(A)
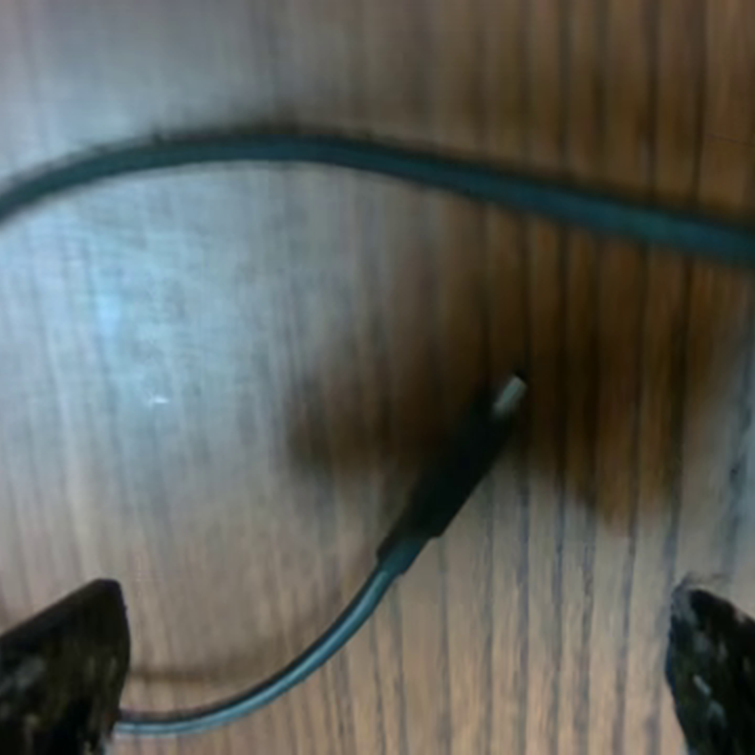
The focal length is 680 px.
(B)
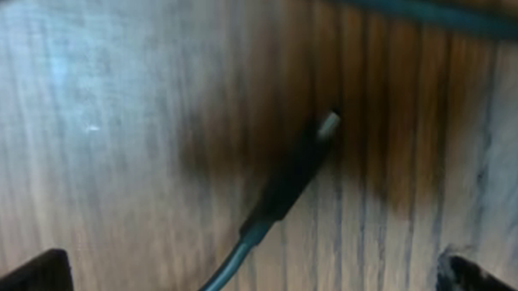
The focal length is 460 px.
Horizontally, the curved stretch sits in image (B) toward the right.
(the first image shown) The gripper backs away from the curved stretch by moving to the left.
